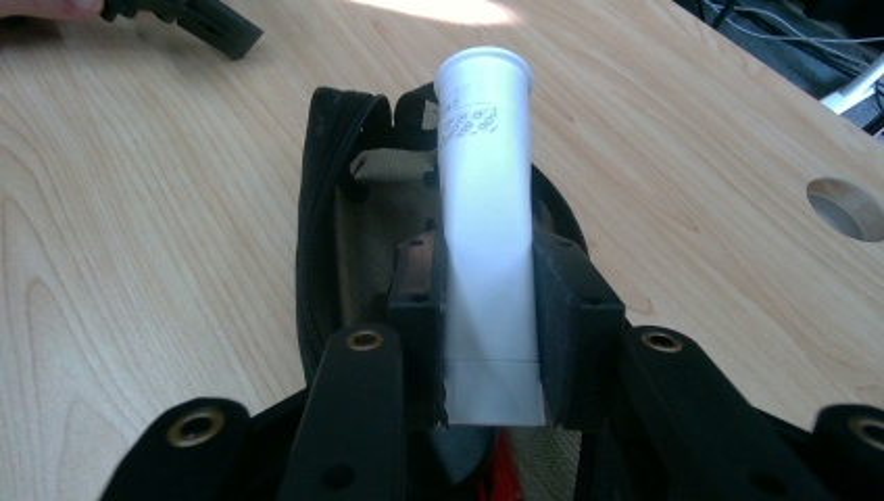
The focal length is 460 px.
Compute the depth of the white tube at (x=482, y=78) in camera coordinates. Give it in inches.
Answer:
approx. 5.0 in
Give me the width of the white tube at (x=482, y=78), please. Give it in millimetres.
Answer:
approx. 19 mm
